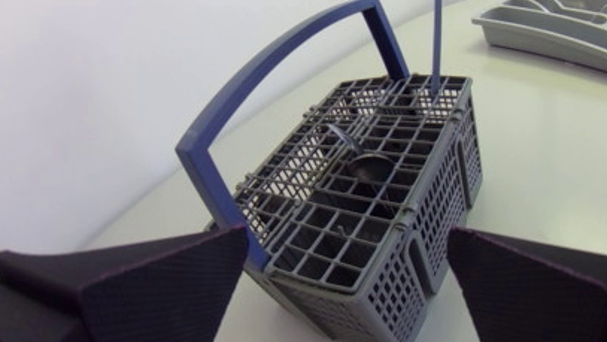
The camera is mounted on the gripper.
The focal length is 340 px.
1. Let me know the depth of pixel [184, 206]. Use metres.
Roughly 0.547 m.
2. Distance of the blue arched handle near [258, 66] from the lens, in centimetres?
I'd say 18.1 cm.
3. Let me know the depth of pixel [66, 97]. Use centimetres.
Somewhere near 52.6 cm.
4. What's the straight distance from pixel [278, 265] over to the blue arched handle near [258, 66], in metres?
Around 0.115 m, point to point.
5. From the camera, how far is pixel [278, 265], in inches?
7.7 in from the camera.
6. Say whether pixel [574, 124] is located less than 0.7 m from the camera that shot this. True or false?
True.
